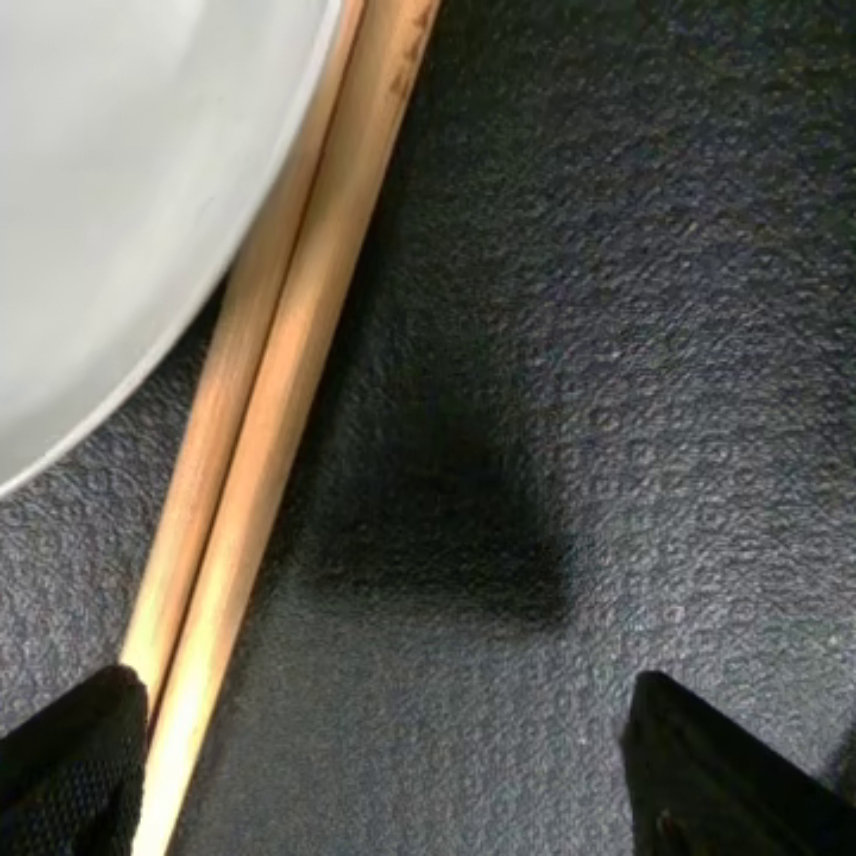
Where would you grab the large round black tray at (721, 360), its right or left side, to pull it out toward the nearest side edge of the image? Right.
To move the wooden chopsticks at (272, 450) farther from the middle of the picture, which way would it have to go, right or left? Left.
